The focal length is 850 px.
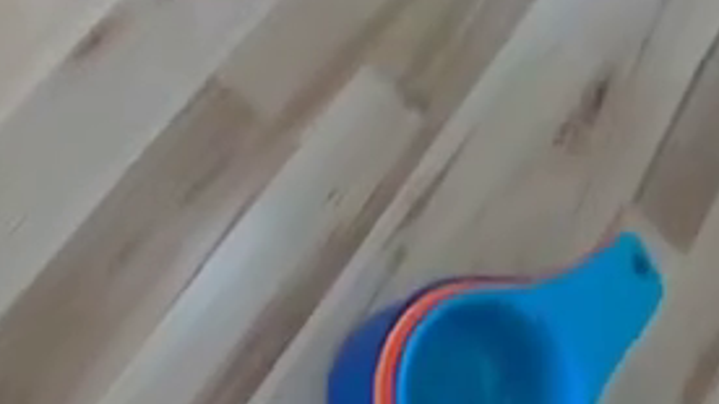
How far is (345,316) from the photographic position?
0.332 meters

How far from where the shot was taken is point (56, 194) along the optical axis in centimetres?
29.7

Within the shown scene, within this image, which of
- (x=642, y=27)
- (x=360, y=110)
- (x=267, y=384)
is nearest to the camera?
(x=267, y=384)

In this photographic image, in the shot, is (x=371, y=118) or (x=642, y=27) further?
(x=642, y=27)

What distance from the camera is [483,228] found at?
37.1cm

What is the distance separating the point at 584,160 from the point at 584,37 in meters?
0.062

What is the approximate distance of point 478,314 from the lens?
0.936ft

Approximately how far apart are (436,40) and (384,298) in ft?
0.394

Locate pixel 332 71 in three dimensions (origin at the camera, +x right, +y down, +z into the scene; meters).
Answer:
(-0.012, -0.053, 0.359)

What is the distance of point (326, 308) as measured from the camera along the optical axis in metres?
0.330

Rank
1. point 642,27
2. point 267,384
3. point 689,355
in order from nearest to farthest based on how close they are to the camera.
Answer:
point 267,384
point 689,355
point 642,27

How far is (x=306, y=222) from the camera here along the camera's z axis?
33.6 cm

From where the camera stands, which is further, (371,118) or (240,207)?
(371,118)

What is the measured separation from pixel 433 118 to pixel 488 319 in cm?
11.5

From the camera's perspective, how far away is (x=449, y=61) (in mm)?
386

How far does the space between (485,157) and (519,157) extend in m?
0.018

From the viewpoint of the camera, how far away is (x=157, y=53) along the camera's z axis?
32.8cm

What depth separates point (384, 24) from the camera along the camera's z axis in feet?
1.235

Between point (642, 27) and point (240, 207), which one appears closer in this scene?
point (240, 207)

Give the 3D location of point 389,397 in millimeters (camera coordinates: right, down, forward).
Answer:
(9, 63, 267)

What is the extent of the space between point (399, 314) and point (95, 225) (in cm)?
11.4

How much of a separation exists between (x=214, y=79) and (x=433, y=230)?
0.109 m

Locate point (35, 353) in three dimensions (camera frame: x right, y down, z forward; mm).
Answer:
(-112, 52, 279)
